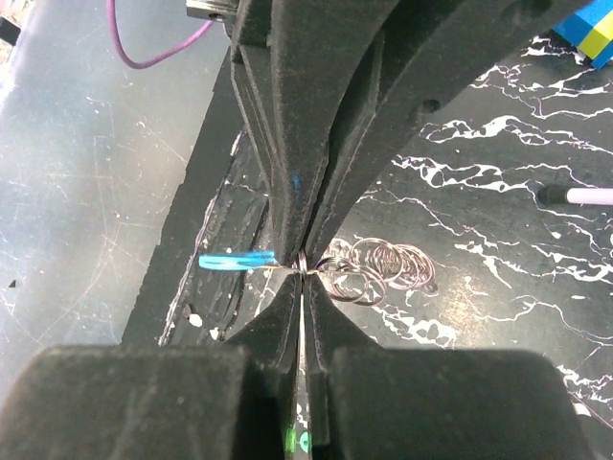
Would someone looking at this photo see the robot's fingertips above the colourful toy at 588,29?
no
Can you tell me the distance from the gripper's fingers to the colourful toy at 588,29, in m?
0.373
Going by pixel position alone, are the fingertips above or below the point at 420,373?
above
